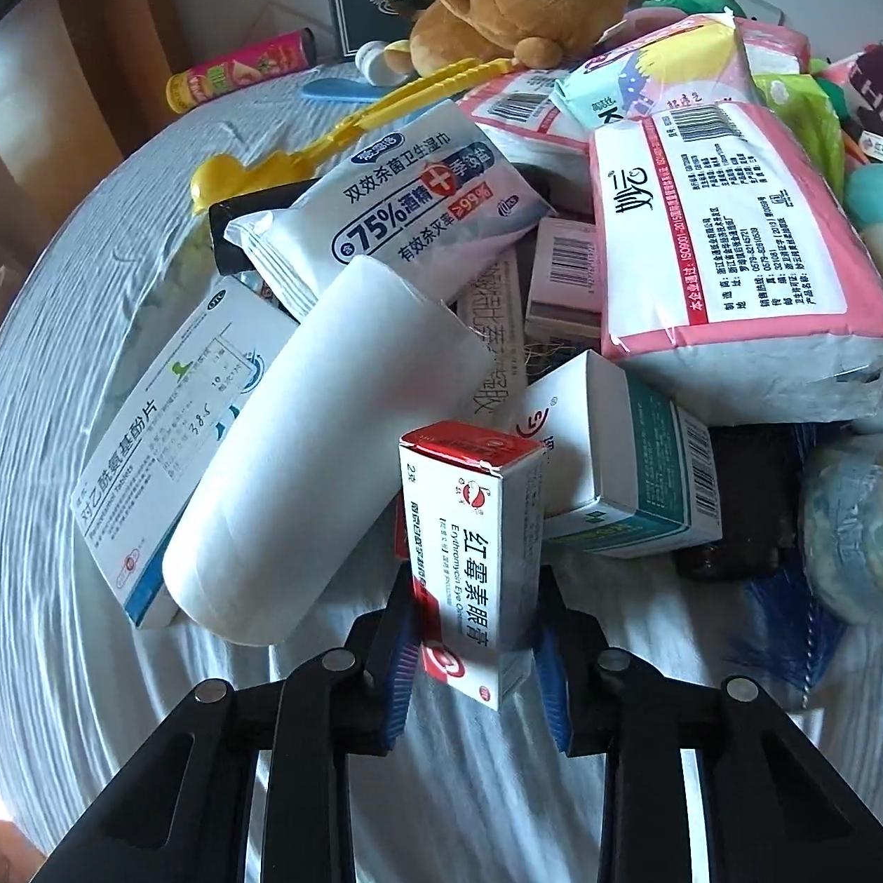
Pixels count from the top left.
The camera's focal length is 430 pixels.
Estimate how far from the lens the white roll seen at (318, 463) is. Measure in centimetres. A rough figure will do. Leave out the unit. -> 9
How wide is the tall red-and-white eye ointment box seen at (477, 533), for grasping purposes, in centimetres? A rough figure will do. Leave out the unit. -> 3
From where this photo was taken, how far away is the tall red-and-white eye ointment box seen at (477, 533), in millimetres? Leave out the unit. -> 83
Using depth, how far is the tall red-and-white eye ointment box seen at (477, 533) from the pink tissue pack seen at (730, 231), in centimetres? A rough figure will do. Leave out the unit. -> 9
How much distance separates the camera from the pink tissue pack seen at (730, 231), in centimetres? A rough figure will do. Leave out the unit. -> 8
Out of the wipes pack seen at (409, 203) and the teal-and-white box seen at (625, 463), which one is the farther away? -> wipes pack
